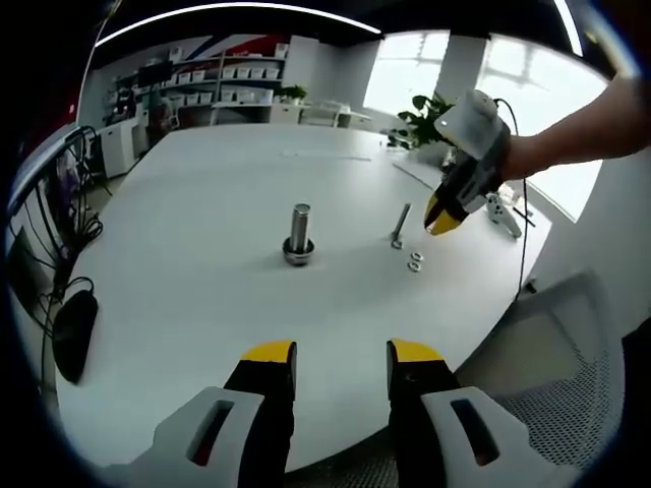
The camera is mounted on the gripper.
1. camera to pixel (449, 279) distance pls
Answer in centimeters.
28.1 cm
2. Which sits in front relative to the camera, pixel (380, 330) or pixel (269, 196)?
Pixel (380, 330)
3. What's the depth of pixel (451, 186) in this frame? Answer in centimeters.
26.6 cm
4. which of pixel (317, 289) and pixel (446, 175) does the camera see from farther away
Pixel (446, 175)
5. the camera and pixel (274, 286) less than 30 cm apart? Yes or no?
Yes
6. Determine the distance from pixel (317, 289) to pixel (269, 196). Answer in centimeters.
20.9 cm
